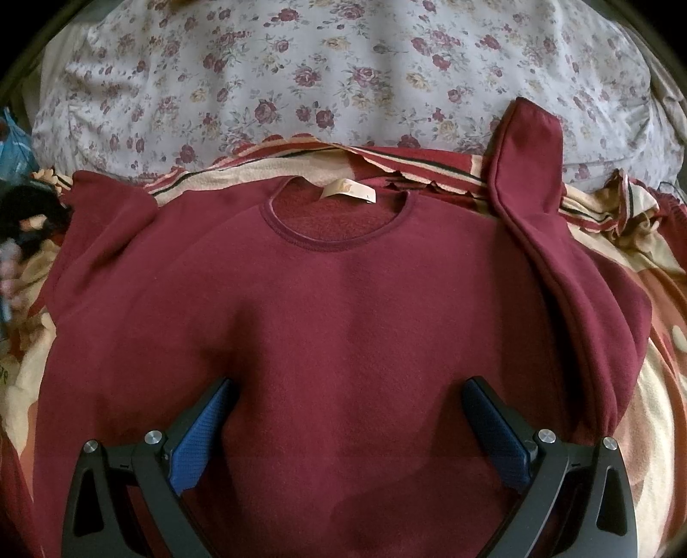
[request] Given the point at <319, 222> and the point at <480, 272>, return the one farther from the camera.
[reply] The point at <319, 222>
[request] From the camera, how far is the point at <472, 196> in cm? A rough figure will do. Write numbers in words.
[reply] Twenty-two centimetres
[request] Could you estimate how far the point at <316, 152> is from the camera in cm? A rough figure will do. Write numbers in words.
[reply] Twenty-four centimetres
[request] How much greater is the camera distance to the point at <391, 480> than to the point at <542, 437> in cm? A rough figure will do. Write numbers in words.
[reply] Two centimetres
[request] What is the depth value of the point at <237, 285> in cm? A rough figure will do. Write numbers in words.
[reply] Thirteen centimetres
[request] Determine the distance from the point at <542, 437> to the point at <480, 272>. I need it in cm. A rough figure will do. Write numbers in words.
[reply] Eleven centimetres
